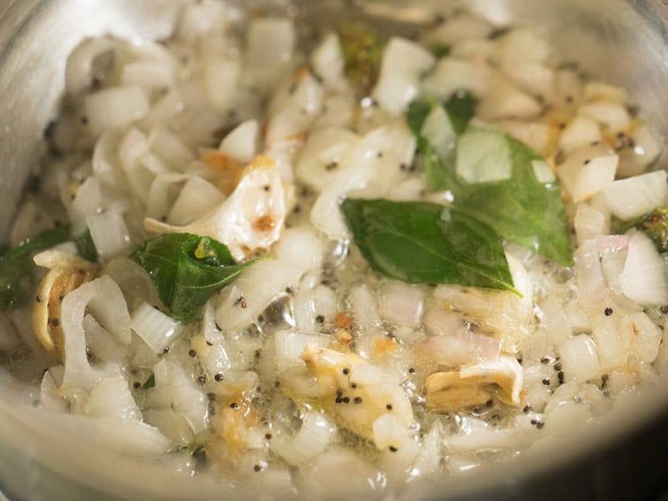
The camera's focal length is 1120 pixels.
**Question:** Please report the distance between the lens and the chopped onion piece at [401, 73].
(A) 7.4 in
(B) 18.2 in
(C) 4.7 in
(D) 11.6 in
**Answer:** D

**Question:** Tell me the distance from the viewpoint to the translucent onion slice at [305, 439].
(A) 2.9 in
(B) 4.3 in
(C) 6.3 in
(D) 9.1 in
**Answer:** D

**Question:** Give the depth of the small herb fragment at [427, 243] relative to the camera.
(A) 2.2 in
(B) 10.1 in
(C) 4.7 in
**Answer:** B

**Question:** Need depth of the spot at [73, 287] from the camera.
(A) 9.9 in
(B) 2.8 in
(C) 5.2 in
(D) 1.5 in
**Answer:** A

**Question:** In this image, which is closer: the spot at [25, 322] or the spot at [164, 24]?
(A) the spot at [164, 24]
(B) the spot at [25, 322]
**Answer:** B

